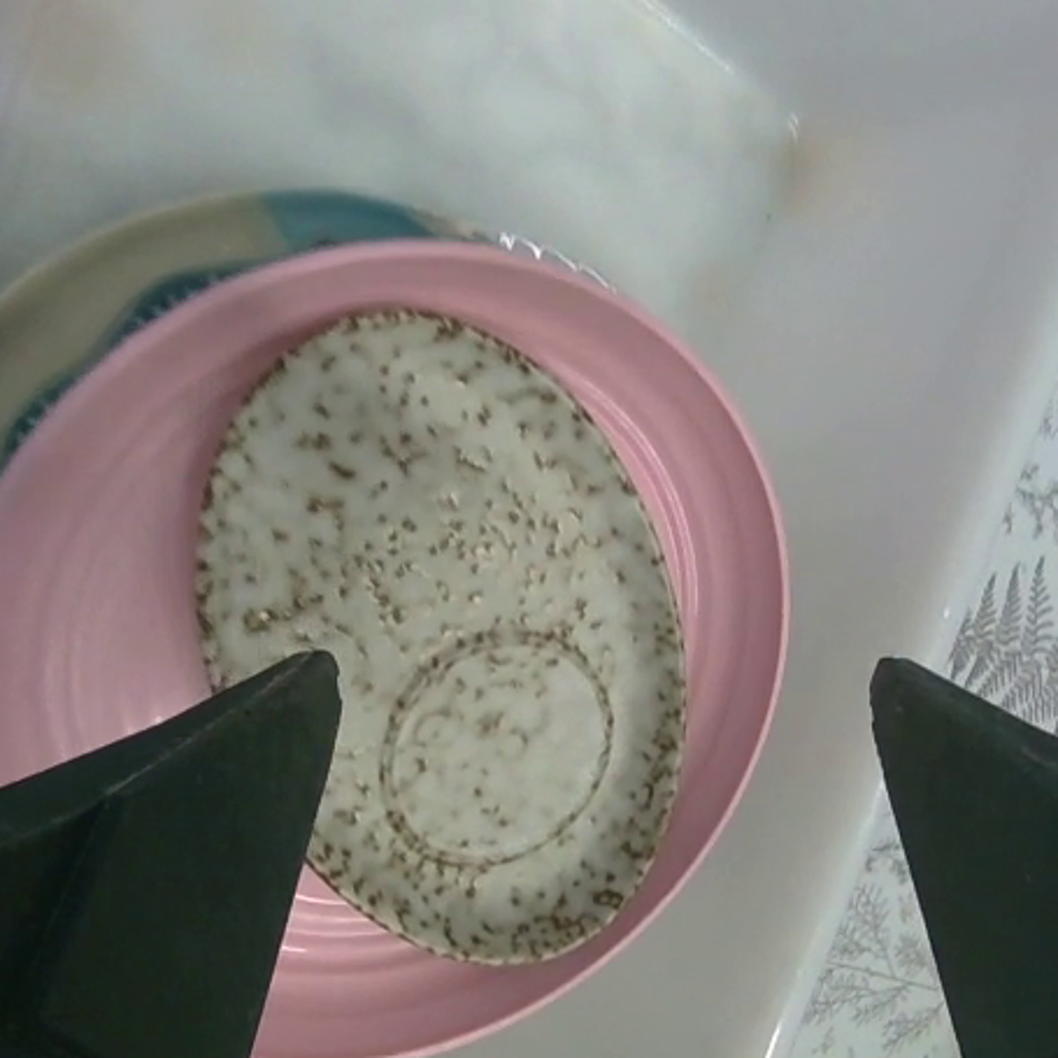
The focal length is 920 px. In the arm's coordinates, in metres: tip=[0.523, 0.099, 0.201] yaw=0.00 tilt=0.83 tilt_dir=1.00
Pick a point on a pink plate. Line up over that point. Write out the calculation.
Pink plate: at (68, 649)
Going straight down, the gripper lands at: (432, 580)
Gap right in the image ≈ -0.077 m
Gap up in the image ≈ -0.005 m
Image right, in the arm's axes = (cos(yaw), sin(yaw)) = (cos(0.00), sin(0.00)) = (1.000, 0.000)
Image up, in the arm's axes = (-sin(yaw), cos(yaw)) = (0.000, 1.000)
Move = gap right × image right + gap up × image up = -0.077 × (1.000, 0.000) + (-0.005) × (0.000, 1.000) = (-0.077, -0.005) m
Target = tip + move = (0.523, 0.099) + (-0.077, -0.005) = (0.446, 0.094) m
Length of the move = √((-0.077)² + (-0.005)²) = 0.077 m
Lined up before the move (within 0.02 m)? 0.077 ≥ 0.02, so no
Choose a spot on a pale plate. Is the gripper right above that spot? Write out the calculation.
Pale plate: at (422, 512)
Going straight down, the gripper lands at: (432, 580)
Gap right in the image ≈ -0.003 m
Gap up in the image ≈ 0.017 m
Image right, in the arm's axes = (cos(yaw), sin(yaw)) = (cos(0.00), sin(0.00)) = (1.000, 0.000)
Image up, in the arm's axes = (-sin(yaw), cos(yaw)) = (0.000, 1.000)
Move = gap right × image right + gap up × image up = -0.003 × (1.000, 0.000) + 0.017 × (0.000, 1.000) = (-0.003, 0.017) m
Target = tip + move = (0.523, 0.099) + (-0.003, 0.017) = (0.520, 0.116) m
Length of the move = √((-0.003)² + 0.017²) = 0.017 m
Lined up (within 0.02 m)? 0.017 < 0.02, so yes
